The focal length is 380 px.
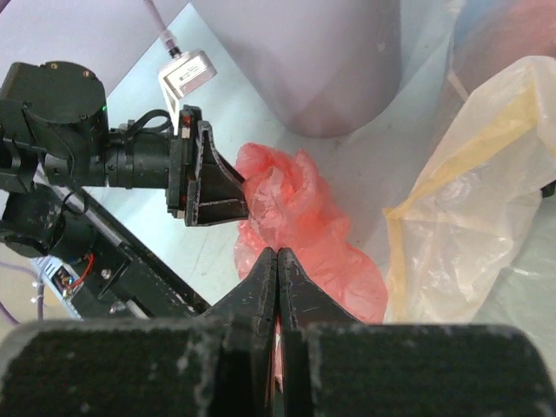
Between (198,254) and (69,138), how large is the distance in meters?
0.268

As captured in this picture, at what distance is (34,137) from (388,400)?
32.4 cm

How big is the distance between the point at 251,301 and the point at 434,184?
0.268 metres

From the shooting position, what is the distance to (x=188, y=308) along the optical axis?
1.576ft

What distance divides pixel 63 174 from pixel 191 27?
1.730ft

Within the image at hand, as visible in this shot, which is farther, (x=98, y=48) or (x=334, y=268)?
(x=98, y=48)

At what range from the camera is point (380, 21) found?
37.5 centimetres

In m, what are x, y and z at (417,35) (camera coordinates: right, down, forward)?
(0.196, -0.243, 0.522)

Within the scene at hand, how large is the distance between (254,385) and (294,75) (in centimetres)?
38.2

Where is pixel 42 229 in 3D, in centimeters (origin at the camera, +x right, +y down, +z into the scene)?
(-30.1, 2.7, 47.5)

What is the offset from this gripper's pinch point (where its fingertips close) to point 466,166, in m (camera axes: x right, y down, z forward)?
(0.152, -0.051, 0.149)

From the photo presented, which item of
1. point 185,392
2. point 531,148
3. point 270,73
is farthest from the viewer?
point 270,73

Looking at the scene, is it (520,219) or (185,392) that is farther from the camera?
(520,219)

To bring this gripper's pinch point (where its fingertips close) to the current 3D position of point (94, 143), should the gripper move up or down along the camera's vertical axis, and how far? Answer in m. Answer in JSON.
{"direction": "up", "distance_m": 0.068}

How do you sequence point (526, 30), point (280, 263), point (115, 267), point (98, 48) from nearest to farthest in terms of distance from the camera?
point (280, 263) < point (526, 30) < point (115, 267) < point (98, 48)

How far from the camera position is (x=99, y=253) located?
56.6cm

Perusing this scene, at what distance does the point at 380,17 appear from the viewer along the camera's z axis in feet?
1.223

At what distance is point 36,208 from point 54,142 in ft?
0.811

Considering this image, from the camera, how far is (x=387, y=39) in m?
0.407

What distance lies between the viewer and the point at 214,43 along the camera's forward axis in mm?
683

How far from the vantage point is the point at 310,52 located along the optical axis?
365mm

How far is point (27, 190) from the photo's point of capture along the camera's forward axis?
1.074ft

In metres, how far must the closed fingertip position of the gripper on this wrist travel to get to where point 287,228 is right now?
0.229

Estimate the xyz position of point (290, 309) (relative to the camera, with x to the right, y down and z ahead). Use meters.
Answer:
(0.003, 0.023, 0.085)

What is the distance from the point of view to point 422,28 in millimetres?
524

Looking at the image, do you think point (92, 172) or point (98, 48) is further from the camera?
point (98, 48)

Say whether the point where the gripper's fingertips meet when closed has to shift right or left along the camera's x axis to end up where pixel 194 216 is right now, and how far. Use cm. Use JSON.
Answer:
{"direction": "left", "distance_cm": 7.8}
